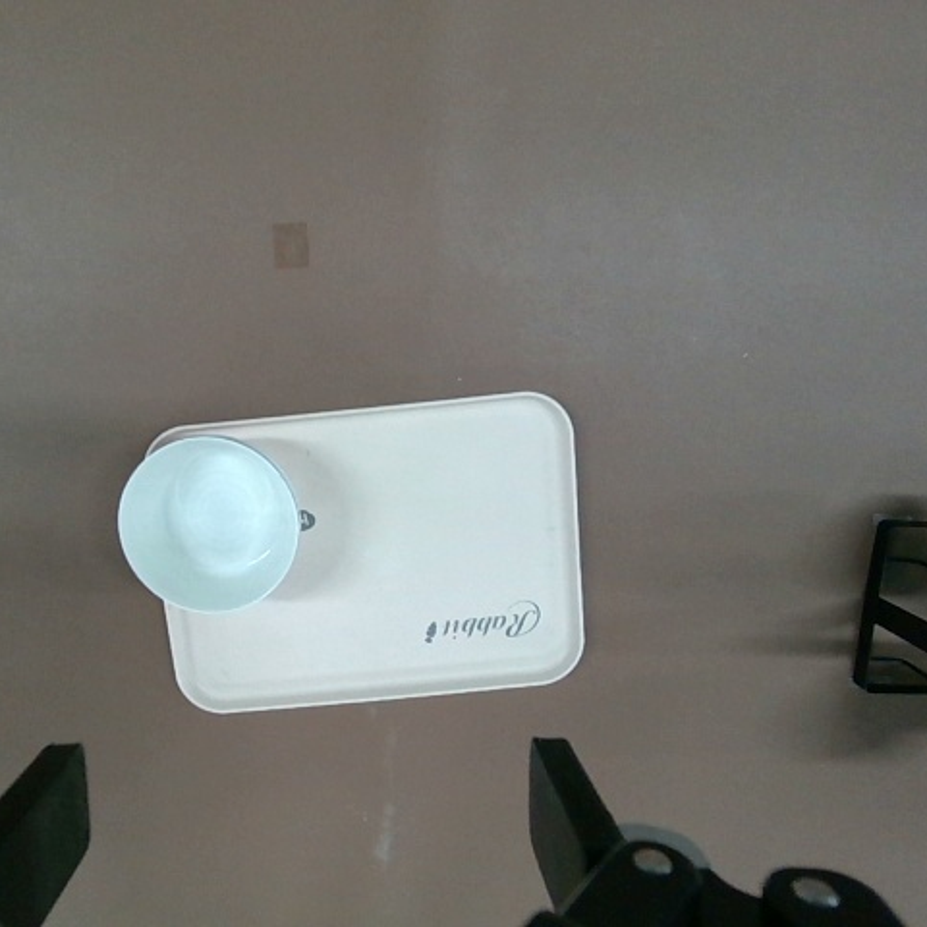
distance from the cup @ (209, 526) to the tray @ (450, 543) is roughly 17 centimeters
The real-world width of the cup @ (209, 526) is close to 12 centimeters.
